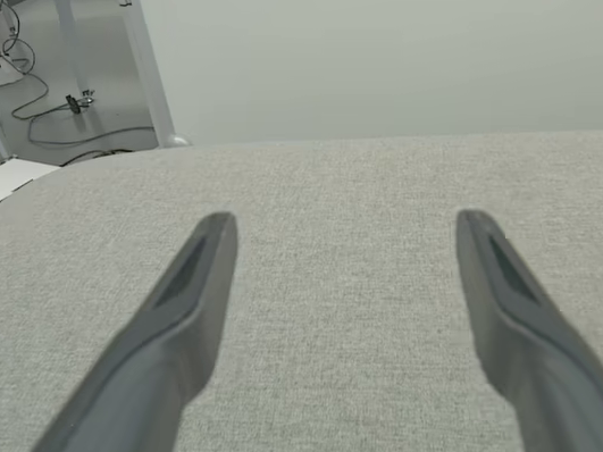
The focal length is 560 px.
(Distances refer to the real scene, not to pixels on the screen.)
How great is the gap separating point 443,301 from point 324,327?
60 mm

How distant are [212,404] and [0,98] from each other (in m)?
1.872

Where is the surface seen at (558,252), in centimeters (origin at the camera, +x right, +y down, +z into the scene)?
(13.7, 1.4, 29.2)

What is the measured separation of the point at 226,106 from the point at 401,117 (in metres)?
0.228

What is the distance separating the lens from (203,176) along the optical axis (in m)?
0.424

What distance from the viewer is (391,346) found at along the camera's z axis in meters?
0.258

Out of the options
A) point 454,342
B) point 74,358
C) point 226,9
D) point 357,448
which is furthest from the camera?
point 226,9

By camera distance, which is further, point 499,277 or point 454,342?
point 454,342

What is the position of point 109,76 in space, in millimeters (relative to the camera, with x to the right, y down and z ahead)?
(-629, -496, 1827)

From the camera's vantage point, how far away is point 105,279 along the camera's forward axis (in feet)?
1.094

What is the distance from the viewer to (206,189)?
0.406m

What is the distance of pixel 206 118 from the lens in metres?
0.744

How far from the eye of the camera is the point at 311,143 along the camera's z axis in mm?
462

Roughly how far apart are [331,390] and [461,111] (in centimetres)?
49.9

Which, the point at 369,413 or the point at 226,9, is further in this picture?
the point at 226,9

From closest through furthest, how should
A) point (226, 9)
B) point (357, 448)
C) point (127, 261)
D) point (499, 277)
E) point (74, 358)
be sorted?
1. point (499, 277)
2. point (357, 448)
3. point (74, 358)
4. point (127, 261)
5. point (226, 9)

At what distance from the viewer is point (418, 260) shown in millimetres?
302

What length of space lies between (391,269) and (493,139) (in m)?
0.185

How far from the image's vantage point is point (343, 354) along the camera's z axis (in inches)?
10.20

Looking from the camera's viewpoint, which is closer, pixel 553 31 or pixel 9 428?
pixel 9 428

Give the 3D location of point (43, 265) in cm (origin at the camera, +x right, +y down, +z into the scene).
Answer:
(-16.3, 2.4, 35.9)

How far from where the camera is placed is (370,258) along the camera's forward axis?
0.310 metres

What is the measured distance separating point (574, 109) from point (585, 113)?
0.049ft
